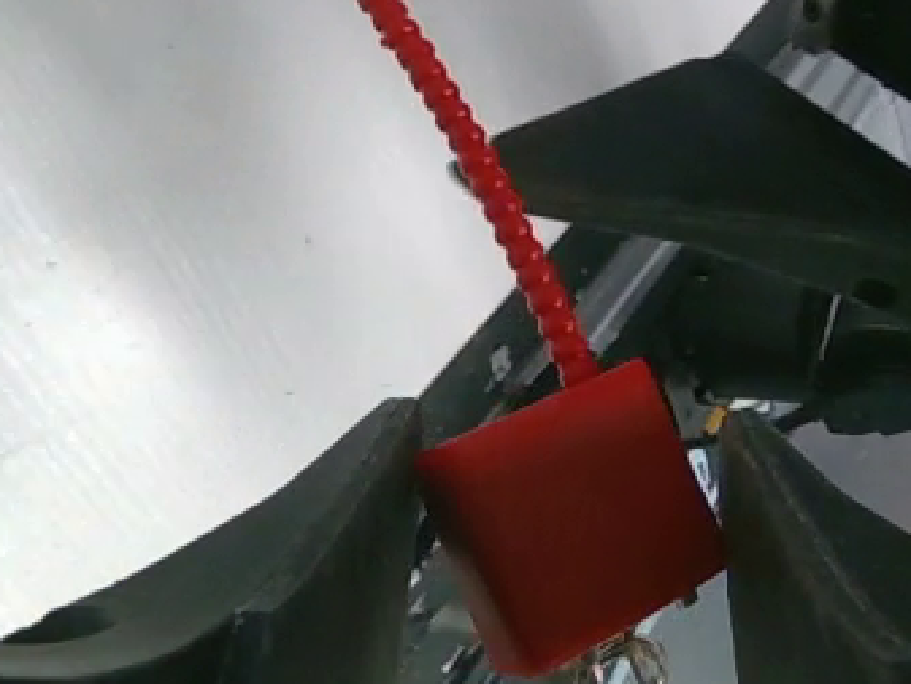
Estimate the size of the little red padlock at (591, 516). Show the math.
True size ≈ 3.3 cm
Edges: (461, 572), (692, 473)
Apparent size = √((692 − 461)² + (572 − 473)²) = 251 px
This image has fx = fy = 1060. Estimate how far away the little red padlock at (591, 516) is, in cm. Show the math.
Distance from the camera = focal length × true size ÷ apparent size = 1060 × 3.3 ÷ 251 = 13.9 cm
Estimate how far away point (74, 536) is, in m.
0.25
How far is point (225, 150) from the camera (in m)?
0.29
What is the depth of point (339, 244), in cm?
31.9
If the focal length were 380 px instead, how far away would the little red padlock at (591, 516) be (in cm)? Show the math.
Distance from the camera = focal length × true size ÷ apparent size = 380 × 3.3 ÷ 251 = 5.0 cm
